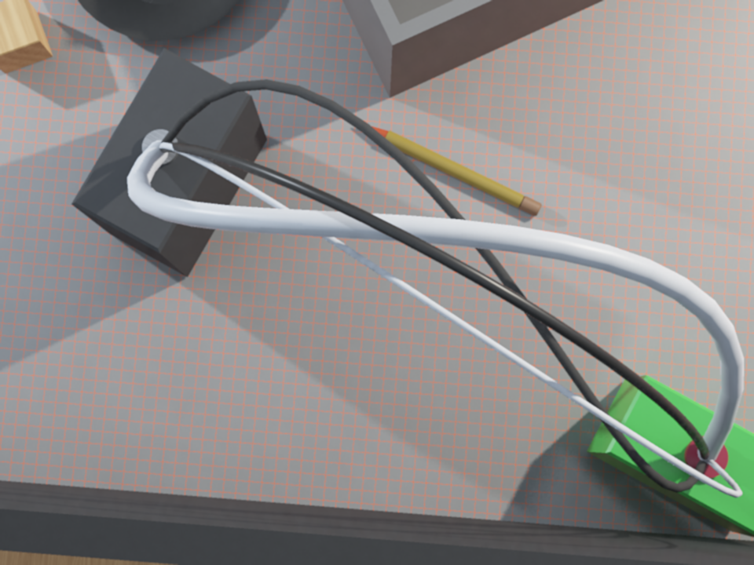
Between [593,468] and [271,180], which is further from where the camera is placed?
[593,468]

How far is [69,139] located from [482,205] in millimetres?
296

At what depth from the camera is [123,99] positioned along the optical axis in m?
0.884

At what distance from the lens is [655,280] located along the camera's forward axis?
0.623m

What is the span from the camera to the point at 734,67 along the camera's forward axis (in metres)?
0.889

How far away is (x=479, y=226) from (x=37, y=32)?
40.6 cm

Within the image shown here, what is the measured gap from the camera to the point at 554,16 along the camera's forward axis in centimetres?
87.6

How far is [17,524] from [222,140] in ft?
0.879

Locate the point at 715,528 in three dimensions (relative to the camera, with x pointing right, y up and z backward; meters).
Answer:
(0.231, -0.168, -0.848)

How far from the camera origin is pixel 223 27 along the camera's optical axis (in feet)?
2.923

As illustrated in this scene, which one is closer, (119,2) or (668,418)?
(668,418)

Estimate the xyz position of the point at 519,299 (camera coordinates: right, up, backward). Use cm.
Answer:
(6.6, -0.8, -57.2)

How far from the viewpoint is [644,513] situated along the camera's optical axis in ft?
2.787

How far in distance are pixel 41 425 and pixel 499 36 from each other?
41.5 cm

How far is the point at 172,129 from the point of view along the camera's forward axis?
0.736 m

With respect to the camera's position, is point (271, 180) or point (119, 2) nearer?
point (271, 180)

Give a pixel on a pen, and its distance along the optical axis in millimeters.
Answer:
(462, 173), 868 millimeters

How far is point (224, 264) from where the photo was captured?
2.853ft
